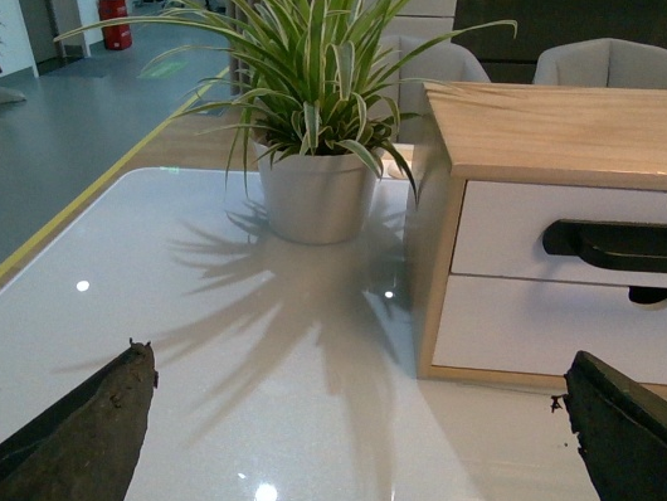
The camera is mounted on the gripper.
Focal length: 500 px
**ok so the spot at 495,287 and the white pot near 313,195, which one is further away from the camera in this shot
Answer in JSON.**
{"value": "white pot near 313,195"}

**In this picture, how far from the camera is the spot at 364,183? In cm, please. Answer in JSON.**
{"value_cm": 62.1}

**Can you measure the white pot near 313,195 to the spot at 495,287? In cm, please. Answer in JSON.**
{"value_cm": 27.5}

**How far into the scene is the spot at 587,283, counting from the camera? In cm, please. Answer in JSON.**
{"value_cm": 39.0}

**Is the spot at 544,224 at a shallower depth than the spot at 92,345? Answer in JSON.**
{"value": true}

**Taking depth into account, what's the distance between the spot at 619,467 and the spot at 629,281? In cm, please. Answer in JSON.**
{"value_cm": 34.1}

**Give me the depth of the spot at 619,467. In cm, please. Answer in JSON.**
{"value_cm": 8.6}

